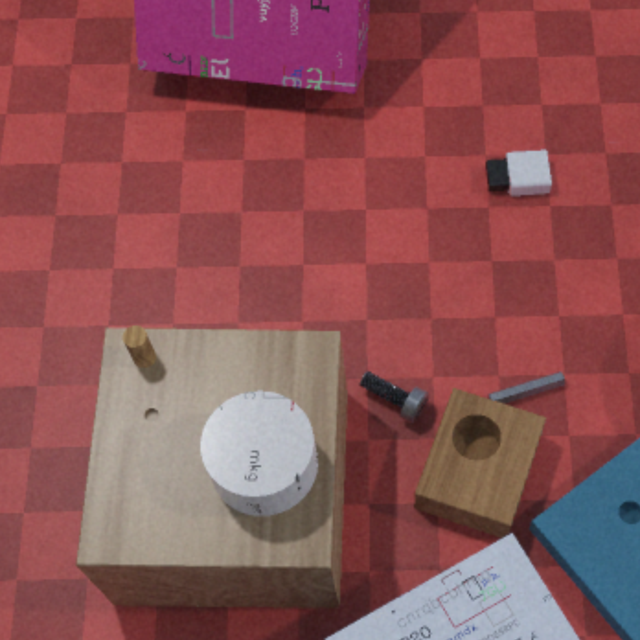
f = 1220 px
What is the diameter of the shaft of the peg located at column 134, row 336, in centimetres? 1.1
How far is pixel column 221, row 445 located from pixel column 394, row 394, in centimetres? 13.4
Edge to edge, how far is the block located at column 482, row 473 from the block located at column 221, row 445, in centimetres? 3.7
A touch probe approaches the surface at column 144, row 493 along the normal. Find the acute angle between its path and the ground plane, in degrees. 90
